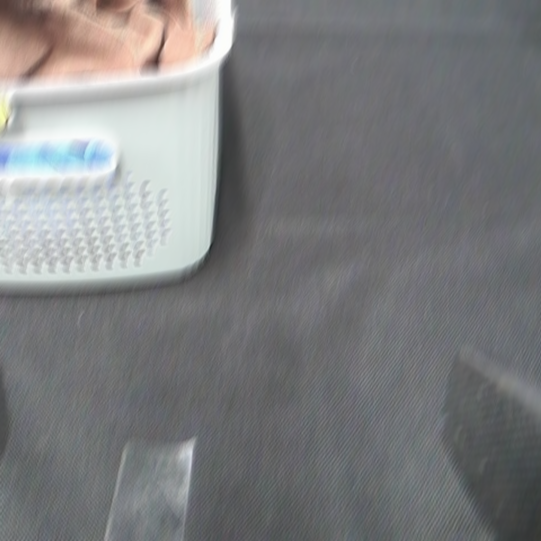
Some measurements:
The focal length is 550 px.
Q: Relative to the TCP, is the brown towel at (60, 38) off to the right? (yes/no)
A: No
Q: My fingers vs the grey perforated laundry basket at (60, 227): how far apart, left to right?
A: Left: 0.109 m
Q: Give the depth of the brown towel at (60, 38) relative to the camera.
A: ~0.449 m
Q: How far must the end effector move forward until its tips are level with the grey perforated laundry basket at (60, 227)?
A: ~0.255 m
